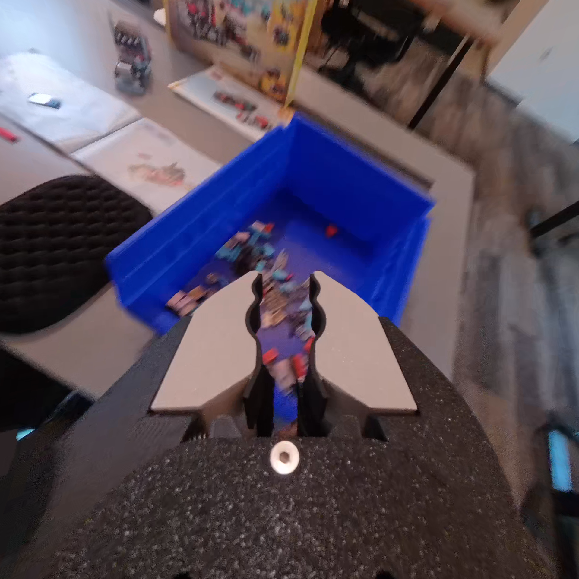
Q: Of the two, the surface at (84, 376) and the blue bin @ (344, 175), which is closest to the camera?
A: The surface at (84, 376).
Q: What's the camera's distance to the surface at (33, 171)? Report lengths in metres.
A: 0.29 m.
Q: Tell me which of the surface at (162, 315) and the surface at (488, 125) is more distant from the lens.
A: The surface at (488, 125).
Q: Measure the surface at (488, 125) to the blue bin @ (344, 175), straight line. Report lengths in metres.
A: 3.59 m.
